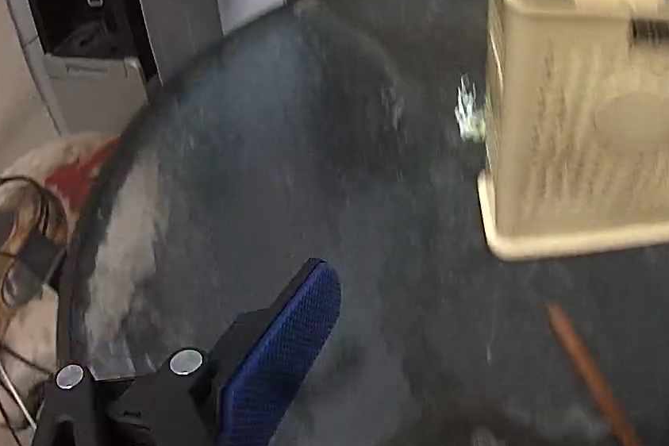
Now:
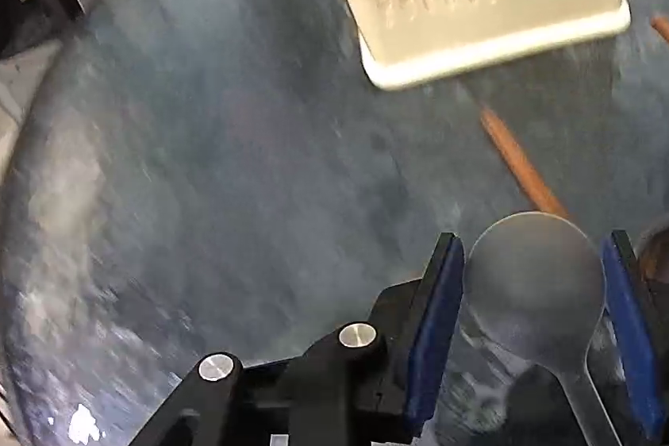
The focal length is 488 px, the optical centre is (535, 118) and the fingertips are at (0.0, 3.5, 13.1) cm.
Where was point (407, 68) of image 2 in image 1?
[523, 245]
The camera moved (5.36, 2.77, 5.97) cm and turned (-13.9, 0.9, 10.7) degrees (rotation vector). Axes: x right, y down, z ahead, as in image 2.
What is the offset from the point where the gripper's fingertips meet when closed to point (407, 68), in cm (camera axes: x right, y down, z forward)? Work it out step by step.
In image 1: (523, 245)
Lens distortion: small
With the camera's turn undone = (523, 245) rotated by (13.9, -0.9, -10.7) degrees = (528, 125)
Disparity in x = 528 - 407 = 121 px
Pixels from centre = 528 - 535 = -7 px
Depth = (focal length × move right - pixels from centre × move ahead) / disparity = (488 × 5.36 - (-7) × 5.97) / 121 = (2615.68 - (-41.79)) / 121 = 2657.47 / 121 = 22.0 cm
Right of the camera = (x - centre x) × depth / focal length = (407 - 535) × 22.0 / 488 = -5.8 cm
Down from the camera = (y - centre y) × depth / focal length = (68 - 118) × 22.0 / 488 = -2.3 cm
Offset = (right, down, depth) - fingertips = (-5.8, -2.3, 22.0) - (0.0, 3.5, 13.1) = (-5.8, -5.8, 8.9) cm
Between the fingers? no
